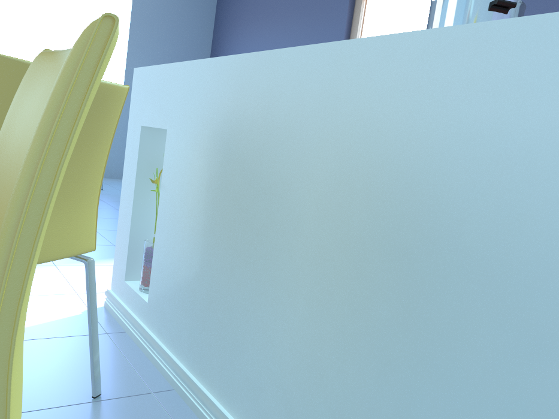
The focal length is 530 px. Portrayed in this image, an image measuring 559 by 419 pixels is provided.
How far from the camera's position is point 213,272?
1.19m

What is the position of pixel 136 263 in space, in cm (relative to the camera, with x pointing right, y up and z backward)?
(-46, -17, -170)

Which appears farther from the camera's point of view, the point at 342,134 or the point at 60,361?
the point at 60,361

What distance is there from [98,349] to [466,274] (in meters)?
0.89

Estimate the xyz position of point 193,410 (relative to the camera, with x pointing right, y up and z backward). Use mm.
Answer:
(-194, -454, -1203)

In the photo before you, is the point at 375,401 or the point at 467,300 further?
the point at 375,401

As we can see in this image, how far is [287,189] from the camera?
3.15 ft

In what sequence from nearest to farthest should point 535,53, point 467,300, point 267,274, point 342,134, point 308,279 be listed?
1. point 535,53
2. point 467,300
3. point 342,134
4. point 308,279
5. point 267,274

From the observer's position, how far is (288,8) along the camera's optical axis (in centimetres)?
499

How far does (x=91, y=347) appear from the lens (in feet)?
3.91

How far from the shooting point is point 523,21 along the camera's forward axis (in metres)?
0.59

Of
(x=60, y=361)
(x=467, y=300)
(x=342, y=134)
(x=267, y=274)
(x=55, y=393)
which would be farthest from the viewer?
(x=60, y=361)

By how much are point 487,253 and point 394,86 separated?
0.28 m

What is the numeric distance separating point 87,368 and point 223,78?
79 cm

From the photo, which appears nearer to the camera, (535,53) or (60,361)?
(535,53)

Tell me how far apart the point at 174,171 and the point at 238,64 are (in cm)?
38

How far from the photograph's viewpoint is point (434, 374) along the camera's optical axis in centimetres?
67

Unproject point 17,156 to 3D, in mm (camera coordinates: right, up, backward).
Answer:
(-275, 56, -564)

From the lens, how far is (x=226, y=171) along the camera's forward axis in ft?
3.80

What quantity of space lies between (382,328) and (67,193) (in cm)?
67

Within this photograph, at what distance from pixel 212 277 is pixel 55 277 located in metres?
1.14

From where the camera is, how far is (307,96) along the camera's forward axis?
0.93 m

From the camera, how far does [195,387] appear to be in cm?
121
